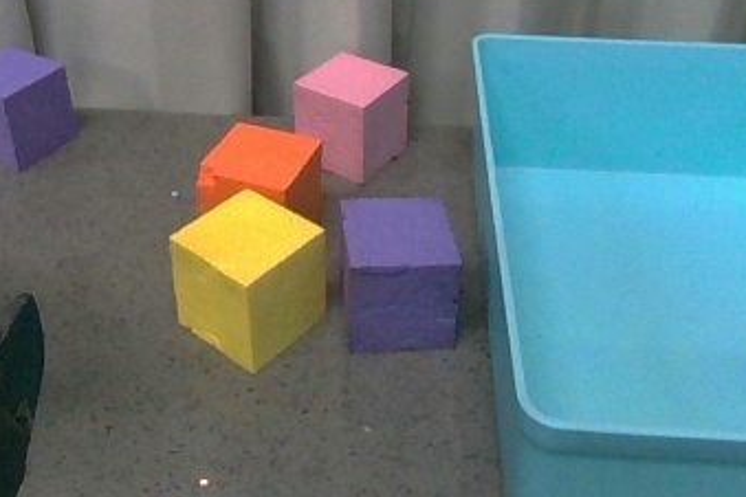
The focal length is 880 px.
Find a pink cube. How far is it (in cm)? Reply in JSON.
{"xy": [353, 100], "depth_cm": 59.7}
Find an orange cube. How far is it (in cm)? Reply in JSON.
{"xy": [271, 161], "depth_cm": 52.3}
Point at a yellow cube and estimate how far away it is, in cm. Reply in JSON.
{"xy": [251, 260], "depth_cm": 44.6}
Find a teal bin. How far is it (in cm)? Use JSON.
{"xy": [672, 183], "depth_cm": 61.4}
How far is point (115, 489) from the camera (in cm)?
40.3
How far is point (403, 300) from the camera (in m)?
0.458
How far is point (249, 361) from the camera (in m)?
0.461
